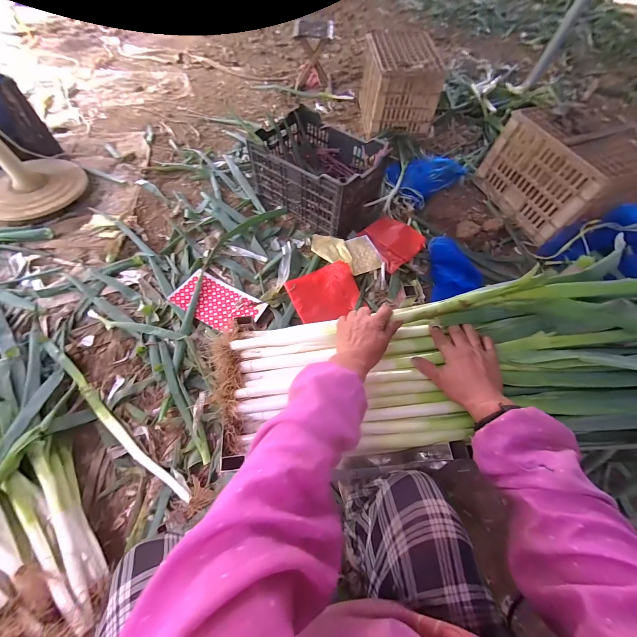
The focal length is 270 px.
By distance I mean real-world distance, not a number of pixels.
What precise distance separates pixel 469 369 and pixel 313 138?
3.889ft

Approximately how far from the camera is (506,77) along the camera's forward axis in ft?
6.407

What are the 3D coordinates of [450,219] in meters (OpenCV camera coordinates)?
(0.615, -0.463, 1.262)

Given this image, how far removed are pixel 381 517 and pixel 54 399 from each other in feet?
2.943

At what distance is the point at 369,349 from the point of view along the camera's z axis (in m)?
0.407

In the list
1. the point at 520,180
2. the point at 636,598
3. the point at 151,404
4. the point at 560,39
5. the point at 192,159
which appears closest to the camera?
the point at 636,598

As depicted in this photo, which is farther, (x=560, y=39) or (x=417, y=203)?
(x=560, y=39)

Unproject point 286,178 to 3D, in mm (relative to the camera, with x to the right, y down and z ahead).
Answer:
(-122, -536, 1035)

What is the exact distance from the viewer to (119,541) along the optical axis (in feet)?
2.146

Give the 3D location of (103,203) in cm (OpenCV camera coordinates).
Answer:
(-90.3, -48.4, 113.7)

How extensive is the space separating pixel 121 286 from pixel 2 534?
0.691 meters

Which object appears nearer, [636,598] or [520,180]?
[636,598]

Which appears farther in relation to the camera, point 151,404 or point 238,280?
point 238,280

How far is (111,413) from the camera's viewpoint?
76.8cm

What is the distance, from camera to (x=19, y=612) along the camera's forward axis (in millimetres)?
476

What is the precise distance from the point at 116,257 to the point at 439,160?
1534 mm

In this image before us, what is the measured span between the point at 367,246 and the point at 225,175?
0.754m

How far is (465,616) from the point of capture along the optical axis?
0.919 feet

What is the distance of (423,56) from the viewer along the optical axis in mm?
1310

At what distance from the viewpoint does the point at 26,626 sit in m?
0.462

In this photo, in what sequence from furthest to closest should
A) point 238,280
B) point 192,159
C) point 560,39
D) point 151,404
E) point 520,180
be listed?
point 560,39
point 192,159
point 520,180
point 238,280
point 151,404

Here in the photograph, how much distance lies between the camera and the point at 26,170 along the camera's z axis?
1029mm

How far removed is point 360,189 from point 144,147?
1.112 meters
